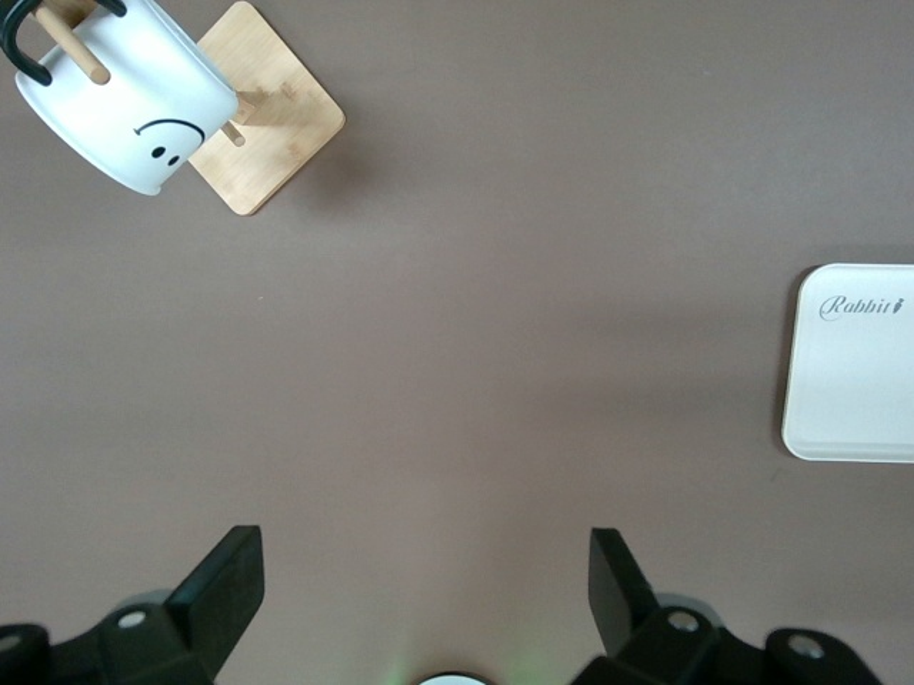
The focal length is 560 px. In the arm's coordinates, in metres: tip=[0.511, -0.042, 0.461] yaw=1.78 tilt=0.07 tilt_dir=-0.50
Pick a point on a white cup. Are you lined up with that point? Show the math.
White cup: pixel (137, 124)
Going straight down, the gripper lands at: (472, 345)
Gap right in the picture ≈ -0.176 m
Gap up in the picture ≈ 0.168 m
Picture right, in the arm's axes = (cos(yaw), sin(yaw)) = (cos(1.78), sin(1.78)) = (-0.208, 0.978)
Picture up, in the arm's axes = (-sin(yaw), cos(yaw)) = (-0.978, -0.208)
Move = gap right × picture right + gap up × picture up = -0.176 × (-0.208, 0.978) + 0.168 × (-0.978, -0.208) = (-0.128, -0.207) m
Target = tip + move = (0.511, -0.042) + (-0.128, -0.207) = (0.383, -0.249) m
Length of the move = √((-0.128)² + (-0.207)²) = 0.243 m
Lined up (within 0.02 m)? 0.243 ≥ 0.02, so no
